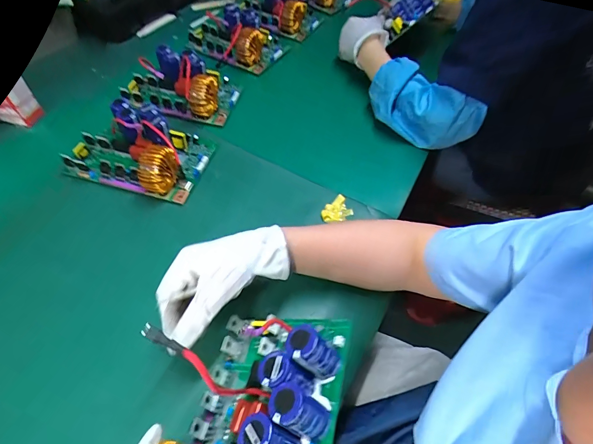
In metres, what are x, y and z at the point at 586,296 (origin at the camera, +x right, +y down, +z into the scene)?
(0.212, 0.055, 0.256)

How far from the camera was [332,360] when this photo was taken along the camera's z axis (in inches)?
12.12

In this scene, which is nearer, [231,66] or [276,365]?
[276,365]

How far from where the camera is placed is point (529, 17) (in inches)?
16.45

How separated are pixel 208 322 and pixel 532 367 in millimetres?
273

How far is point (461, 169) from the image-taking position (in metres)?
0.813

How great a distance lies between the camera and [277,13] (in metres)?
0.782

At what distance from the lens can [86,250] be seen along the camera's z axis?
0.507m

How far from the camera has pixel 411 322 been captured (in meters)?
0.662

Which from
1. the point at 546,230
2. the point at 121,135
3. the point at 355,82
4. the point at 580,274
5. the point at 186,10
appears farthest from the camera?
the point at 186,10

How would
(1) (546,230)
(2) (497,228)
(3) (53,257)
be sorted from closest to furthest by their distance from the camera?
(1) (546,230), (2) (497,228), (3) (53,257)

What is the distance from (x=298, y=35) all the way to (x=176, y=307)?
2.320 feet

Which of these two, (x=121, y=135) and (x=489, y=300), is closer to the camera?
(x=489, y=300)

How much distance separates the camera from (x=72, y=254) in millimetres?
502

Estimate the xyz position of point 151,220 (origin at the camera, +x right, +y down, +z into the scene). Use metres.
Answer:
(-0.213, -0.002, 0.514)

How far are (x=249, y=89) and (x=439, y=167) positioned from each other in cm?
47.3

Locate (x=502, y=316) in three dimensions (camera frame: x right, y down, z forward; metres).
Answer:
(0.170, 0.078, 0.289)

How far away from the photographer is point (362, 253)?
0.409 m

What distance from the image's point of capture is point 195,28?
0.756m

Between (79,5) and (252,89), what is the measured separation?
0.369 m

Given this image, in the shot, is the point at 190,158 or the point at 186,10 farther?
the point at 186,10

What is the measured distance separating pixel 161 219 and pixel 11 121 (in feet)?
1.045

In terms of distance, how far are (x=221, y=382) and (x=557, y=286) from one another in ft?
1.011
